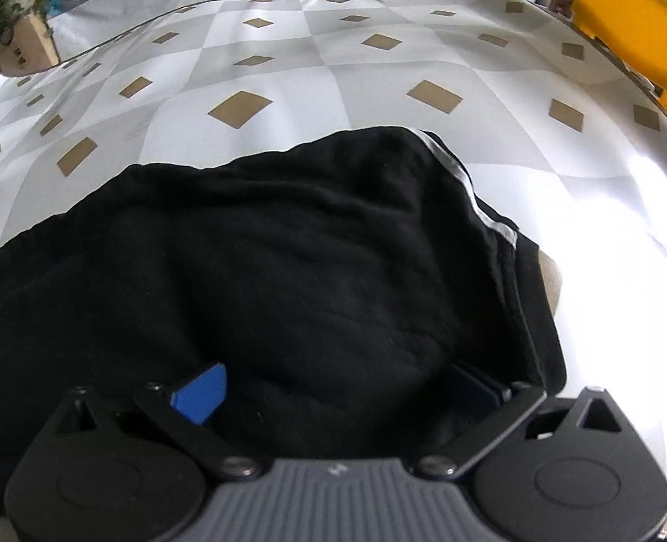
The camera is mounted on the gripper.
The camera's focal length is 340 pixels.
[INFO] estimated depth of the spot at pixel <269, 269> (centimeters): 15.8
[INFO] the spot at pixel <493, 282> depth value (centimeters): 15.2
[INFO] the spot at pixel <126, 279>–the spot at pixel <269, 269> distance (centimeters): 8.4
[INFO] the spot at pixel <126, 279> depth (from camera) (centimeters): 16.1
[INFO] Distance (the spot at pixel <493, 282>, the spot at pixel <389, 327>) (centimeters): 5.6
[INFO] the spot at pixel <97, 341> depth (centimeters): 15.0
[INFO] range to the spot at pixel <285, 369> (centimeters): 13.9
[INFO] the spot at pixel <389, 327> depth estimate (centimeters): 14.9
